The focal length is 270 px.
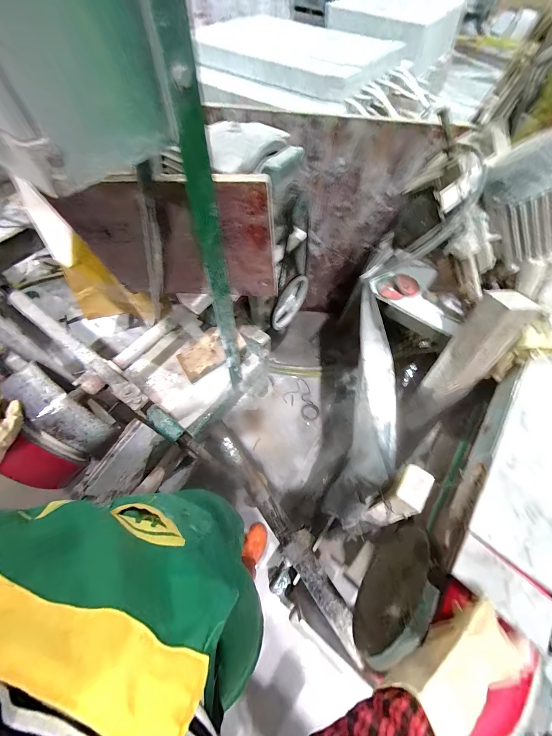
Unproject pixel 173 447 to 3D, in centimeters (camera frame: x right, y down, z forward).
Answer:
(-35.1, 26.9, 91.2)

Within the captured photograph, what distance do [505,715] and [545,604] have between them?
0.164 metres

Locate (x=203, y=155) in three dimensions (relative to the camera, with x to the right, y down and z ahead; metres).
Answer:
(-0.101, -0.298, 0.374)

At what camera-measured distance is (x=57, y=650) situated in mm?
154

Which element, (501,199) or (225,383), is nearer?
(501,199)

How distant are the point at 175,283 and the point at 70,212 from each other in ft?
0.742

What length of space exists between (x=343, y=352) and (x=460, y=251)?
0.849m

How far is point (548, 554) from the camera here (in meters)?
0.464

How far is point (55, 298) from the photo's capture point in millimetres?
1573

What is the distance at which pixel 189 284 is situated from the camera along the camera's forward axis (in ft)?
2.191

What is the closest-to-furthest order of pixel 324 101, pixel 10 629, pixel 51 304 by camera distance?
1. pixel 10 629
2. pixel 324 101
3. pixel 51 304

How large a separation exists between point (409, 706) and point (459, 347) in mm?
674

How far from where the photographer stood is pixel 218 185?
424 mm

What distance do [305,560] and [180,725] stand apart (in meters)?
0.728

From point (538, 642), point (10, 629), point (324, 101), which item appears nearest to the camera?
point (10, 629)

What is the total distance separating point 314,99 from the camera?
47.44 inches

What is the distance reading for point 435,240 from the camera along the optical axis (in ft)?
1.857

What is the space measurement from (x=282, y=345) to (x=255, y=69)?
124.7 centimetres

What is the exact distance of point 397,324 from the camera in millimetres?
981

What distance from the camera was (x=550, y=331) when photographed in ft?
1.904

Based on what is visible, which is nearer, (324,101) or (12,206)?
(12,206)

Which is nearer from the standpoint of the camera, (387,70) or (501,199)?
(501,199)

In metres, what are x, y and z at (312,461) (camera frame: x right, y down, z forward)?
(0.168, 0.428, 1.231)
